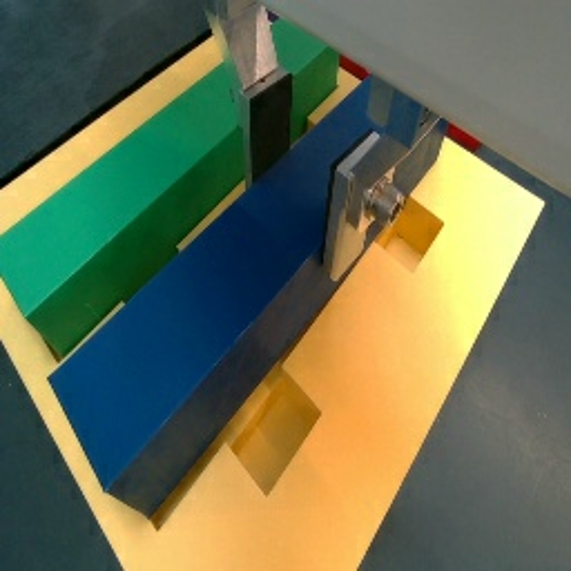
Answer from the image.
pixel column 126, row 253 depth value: 6.1 inches
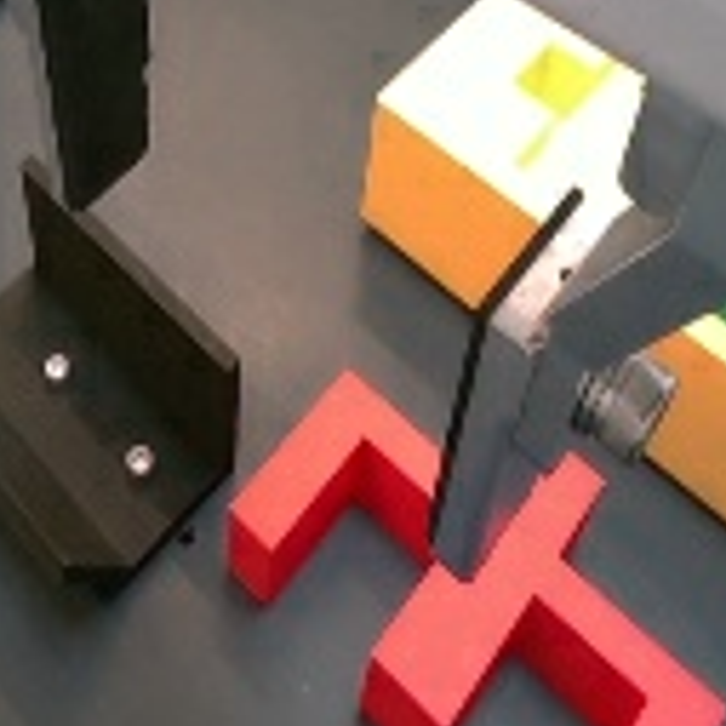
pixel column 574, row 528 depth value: 12.8 inches
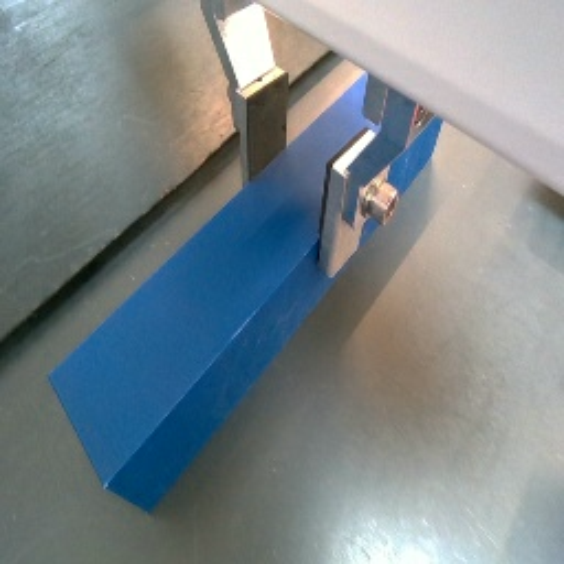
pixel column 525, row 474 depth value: 5.0 inches
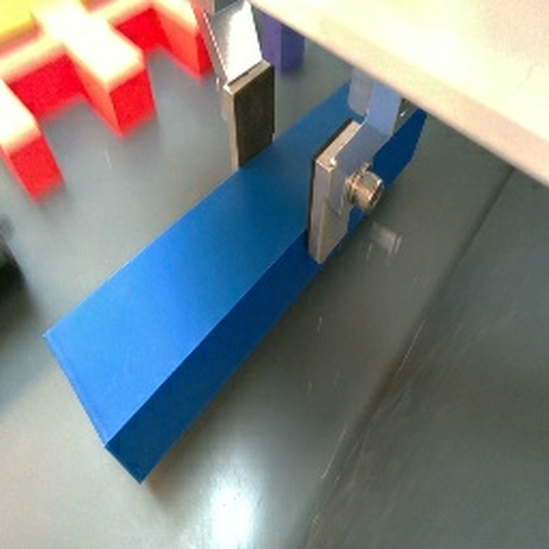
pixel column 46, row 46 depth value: 8.8 inches
